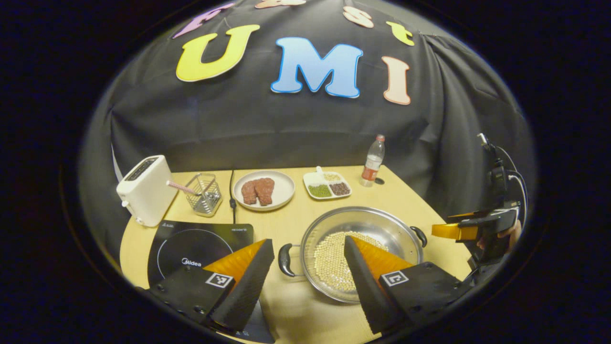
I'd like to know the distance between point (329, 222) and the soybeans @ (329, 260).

Around 10.7 centimeters.

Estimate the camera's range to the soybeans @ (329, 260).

Around 27.2 centimeters.

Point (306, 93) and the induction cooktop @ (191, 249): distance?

Around 66.1 centimeters.

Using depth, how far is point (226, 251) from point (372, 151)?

Around 59.4 centimeters.

